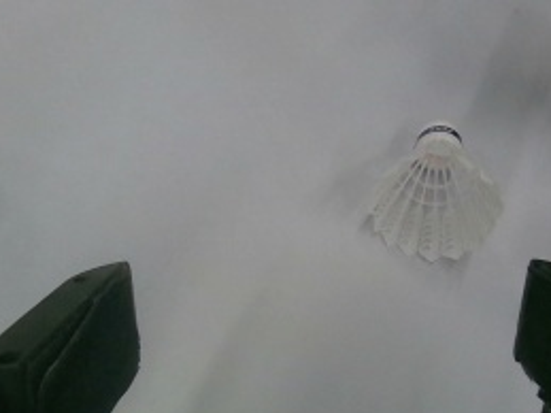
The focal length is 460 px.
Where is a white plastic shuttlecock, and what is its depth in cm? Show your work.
Position in the image: (439, 207)
Endpoints: (398, 166), (483, 237)
Apparent size = √((483 − 398)² + (237 − 166)²) = 111 px
Physical size ≈ 5.9 cm
Distance from the camera = focal length × physical size / apparent size = 460 × 5.9 / 111 = 24.5 cm
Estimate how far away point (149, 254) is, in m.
0.21
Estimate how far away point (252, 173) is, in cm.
24.3
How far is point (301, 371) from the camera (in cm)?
21.0
